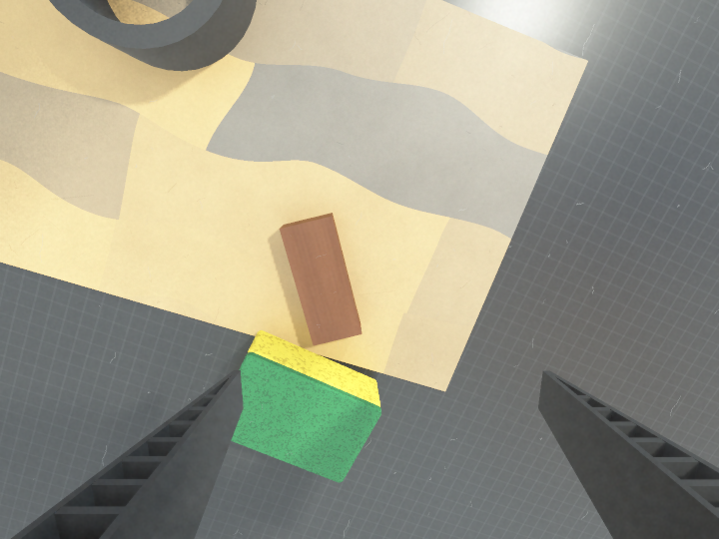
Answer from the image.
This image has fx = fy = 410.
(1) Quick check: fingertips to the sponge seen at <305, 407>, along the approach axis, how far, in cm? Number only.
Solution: 9.3
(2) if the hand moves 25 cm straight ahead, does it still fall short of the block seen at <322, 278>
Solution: no
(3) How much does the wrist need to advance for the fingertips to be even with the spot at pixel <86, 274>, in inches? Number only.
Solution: 5.0
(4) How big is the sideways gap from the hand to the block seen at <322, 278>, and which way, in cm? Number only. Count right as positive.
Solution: -3.5
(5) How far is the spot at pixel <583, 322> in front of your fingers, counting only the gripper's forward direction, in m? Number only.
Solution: 0.144
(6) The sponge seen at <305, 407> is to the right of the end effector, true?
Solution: no
